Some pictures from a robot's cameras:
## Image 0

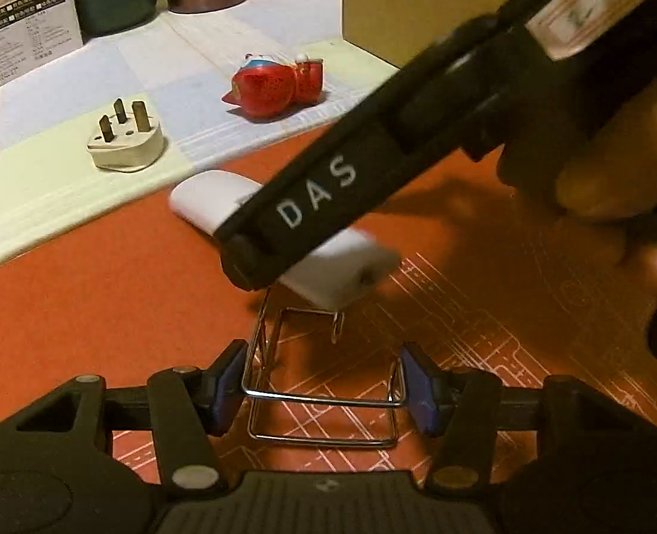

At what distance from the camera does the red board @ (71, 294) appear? Looking through the camera, the red board @ (71, 294) is about 20.2 cm away.
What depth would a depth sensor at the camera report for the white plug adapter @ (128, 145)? From where the picture was taken, the white plug adapter @ (128, 145) is about 25.7 cm away.
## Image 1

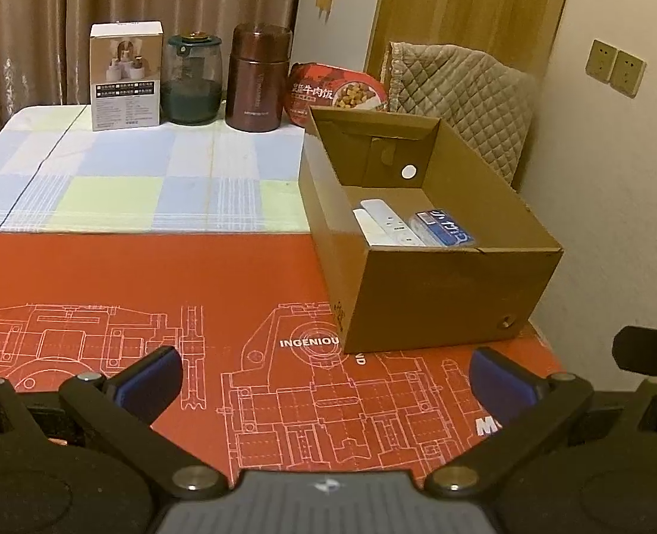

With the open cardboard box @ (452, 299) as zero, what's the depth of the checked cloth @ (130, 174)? Seen from the camera, the checked cloth @ (130, 174) lies further off than the open cardboard box @ (452, 299) by about 21.3 cm.
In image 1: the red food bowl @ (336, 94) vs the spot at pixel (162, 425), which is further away Depth comparison of the red food bowl @ (336, 94) and the spot at pixel (162, 425): the farther is the red food bowl @ (336, 94).
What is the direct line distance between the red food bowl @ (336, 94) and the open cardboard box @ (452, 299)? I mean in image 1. As the crow flies, the red food bowl @ (336, 94) to the open cardboard box @ (452, 299) is 55.2 cm.
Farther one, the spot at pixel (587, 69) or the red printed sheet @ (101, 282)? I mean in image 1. Comparing the spot at pixel (587, 69) with the red printed sheet @ (101, 282), the object at greater depth is the spot at pixel (587, 69).
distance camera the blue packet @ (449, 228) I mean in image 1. The blue packet @ (449, 228) has a depth from the camera of 56.6 cm.
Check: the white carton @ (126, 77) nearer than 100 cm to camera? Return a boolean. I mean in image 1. True
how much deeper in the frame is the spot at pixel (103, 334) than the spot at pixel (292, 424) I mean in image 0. The spot at pixel (103, 334) sits deeper in the scene than the spot at pixel (292, 424), by 2.5 cm.
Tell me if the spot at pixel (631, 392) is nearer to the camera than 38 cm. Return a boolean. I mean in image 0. True
